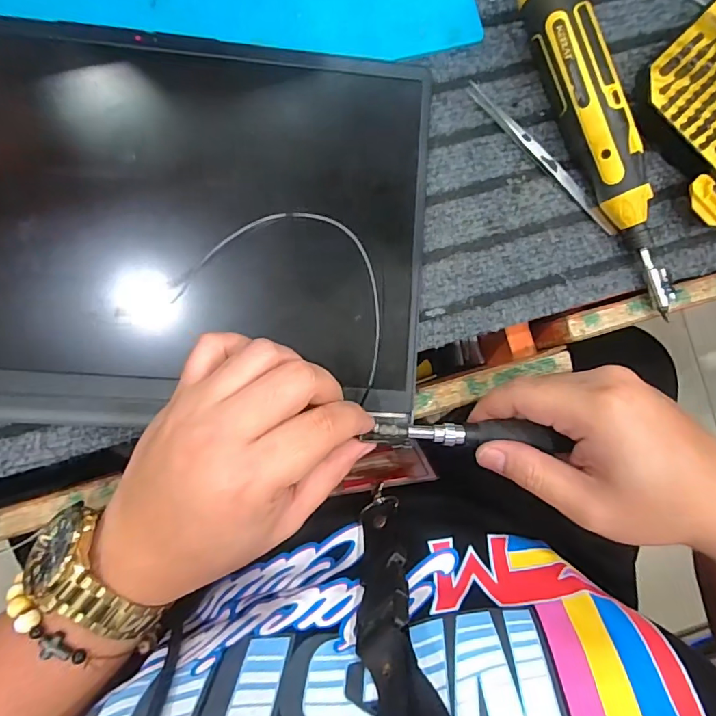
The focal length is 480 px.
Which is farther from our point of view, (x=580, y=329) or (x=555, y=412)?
(x=580, y=329)

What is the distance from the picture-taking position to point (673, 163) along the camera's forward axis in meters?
0.305

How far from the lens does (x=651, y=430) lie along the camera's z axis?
0.230 metres

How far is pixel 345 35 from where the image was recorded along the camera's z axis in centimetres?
30.6

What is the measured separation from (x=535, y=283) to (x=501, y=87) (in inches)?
5.21

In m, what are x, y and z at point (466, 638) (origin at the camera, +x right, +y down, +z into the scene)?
(0.056, 0.142, 0.242)

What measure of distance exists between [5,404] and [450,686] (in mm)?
284

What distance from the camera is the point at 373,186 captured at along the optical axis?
0.298 metres

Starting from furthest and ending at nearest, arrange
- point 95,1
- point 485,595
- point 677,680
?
point 95,1 > point 485,595 > point 677,680

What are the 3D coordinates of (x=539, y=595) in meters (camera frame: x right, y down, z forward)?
(0.104, 0.135, 0.268)

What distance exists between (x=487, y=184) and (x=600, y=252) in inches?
3.43

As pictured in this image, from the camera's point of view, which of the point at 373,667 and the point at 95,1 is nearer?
the point at 373,667

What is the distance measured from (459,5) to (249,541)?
1.131 feet

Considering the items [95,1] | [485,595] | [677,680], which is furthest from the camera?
[95,1]

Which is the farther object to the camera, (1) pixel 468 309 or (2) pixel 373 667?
(1) pixel 468 309

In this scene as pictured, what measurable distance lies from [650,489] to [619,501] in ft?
0.051

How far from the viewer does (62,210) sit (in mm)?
298

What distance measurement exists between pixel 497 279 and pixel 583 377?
86mm

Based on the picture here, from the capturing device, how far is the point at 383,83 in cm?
30.2

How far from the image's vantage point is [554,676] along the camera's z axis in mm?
216

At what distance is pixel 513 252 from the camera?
30.6 cm

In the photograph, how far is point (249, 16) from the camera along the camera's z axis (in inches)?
11.97

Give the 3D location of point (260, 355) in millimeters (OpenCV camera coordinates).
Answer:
(-47, -1, 240)
